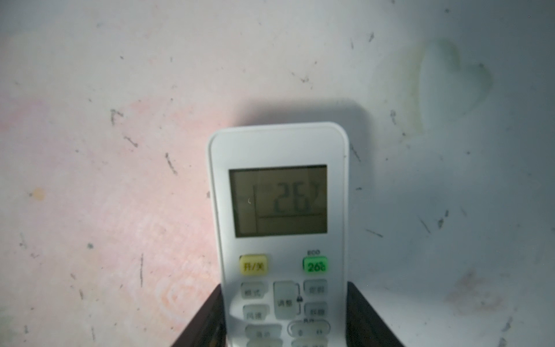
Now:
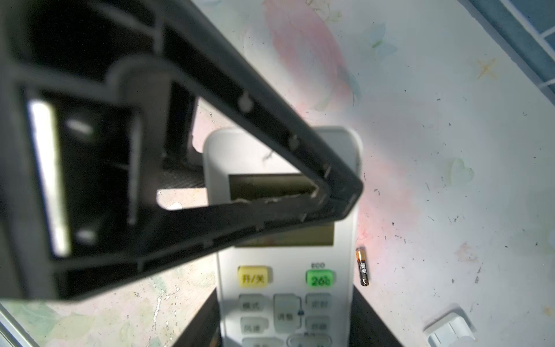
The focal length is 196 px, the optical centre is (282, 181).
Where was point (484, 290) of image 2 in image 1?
out of view
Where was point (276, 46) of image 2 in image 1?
out of view
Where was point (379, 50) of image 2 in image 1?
out of view
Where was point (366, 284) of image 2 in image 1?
out of view
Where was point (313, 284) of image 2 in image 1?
moved
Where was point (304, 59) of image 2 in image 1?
out of view
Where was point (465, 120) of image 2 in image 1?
out of view
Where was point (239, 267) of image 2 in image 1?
moved
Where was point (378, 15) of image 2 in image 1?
out of view
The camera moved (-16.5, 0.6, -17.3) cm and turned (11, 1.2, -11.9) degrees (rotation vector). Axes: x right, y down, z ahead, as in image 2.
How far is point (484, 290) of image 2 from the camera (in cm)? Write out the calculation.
Match in image 1: out of view, so can't triangulate
Depth: about 26.4 cm
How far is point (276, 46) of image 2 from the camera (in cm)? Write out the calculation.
Match in image 1: out of view, so can't triangulate
Depth: about 26.6 cm
